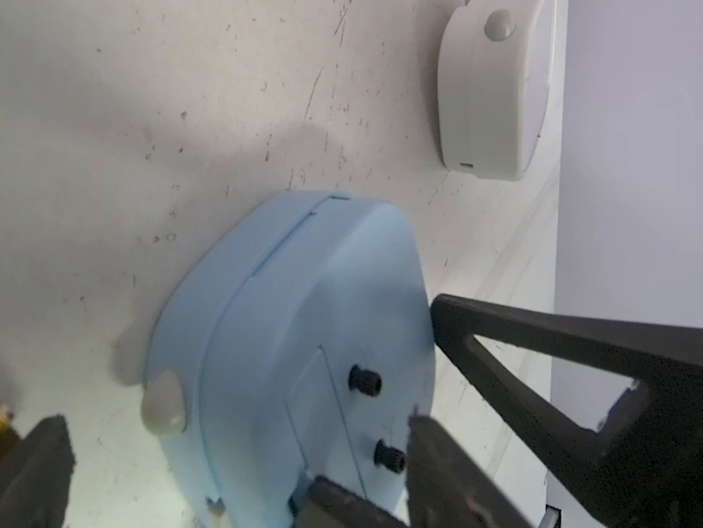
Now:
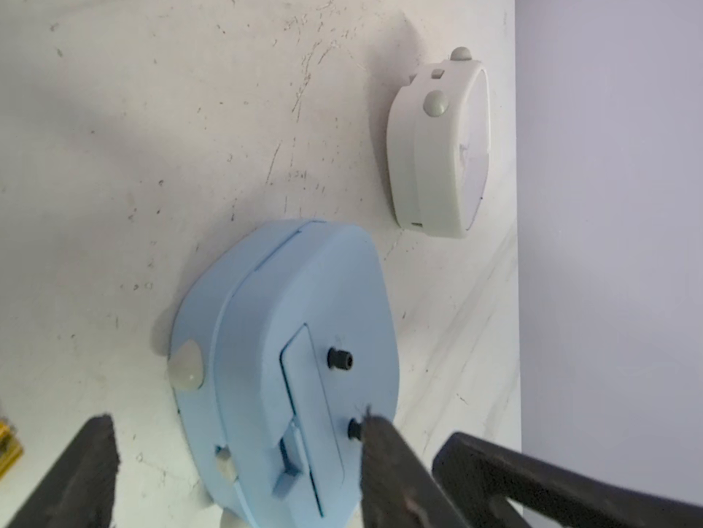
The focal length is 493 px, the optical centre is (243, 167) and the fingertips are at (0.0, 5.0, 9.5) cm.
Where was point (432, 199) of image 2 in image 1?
[488, 137]
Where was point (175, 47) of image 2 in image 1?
out of view
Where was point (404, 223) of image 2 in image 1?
[451, 163]
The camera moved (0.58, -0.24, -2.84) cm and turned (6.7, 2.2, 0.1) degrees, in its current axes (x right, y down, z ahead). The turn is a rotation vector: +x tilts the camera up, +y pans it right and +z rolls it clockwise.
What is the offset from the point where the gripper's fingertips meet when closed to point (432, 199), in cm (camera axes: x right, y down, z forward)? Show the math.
Same point in image 1: (488, 137)
Lens distortion: small
With the camera's turn undone = (488, 137) rotated by (-6.7, -2.2, -0.1) degrees = (465, 194)
Shift in x = 465 - 432 = 33 px
Pixels from centre = 465 - 243 = 222 px
Depth = (focal length * move right - pixels from centre * move ahead) / shift = (493 * 0.58 - 222 * (-2.84)) / 33 = (285.94 - (-630.48)) / 33 = 916.42 / 33 = 27.8 cm
Right of the camera = (x - centre x) * depth / focal length = (432 - 243) * 27.8 / 493 = 10.7 cm
Down from the camera = (y - centre y) * depth / focal length = (199 - 167) * 27.8 / 493 = 1.8 cm
From the fingertips = (right, down, depth) - fingertips = (10.7, 1.8, 27.8) - (0.0, 5.0, 9.5) = (10.7, -3.2, 18.3) cm
If I closed now, would that point be between the fingertips? no
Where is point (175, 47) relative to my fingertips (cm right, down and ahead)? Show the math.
Same point in image 1: out of view, so can't triangulate
Depth: about 17.3 cm
Right of the camera: about -2.4 cm
Down from the camera: about -4.0 cm
From the fingertips = (right, down, depth) - fingertips = (-2.4, -4.0, 17.3) - (0.0, 5.0, 9.5) = (-2.4, -9.0, 7.8) cm
If I closed now, would that point be between the fingertips? no
